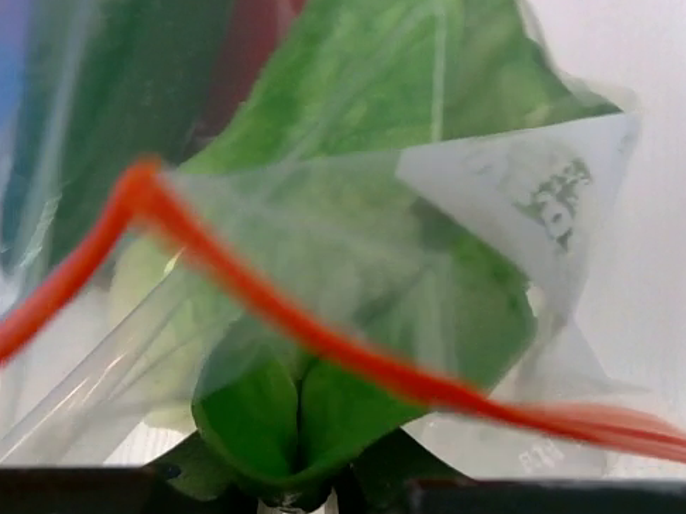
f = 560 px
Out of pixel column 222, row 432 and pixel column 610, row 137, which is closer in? pixel column 222, row 432
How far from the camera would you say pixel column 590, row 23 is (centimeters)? 25.4 cm
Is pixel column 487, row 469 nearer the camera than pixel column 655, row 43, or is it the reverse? pixel column 487, row 469
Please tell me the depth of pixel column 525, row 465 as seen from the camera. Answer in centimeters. 20.3 cm
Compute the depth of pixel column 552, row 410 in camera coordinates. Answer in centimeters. 20.6 cm
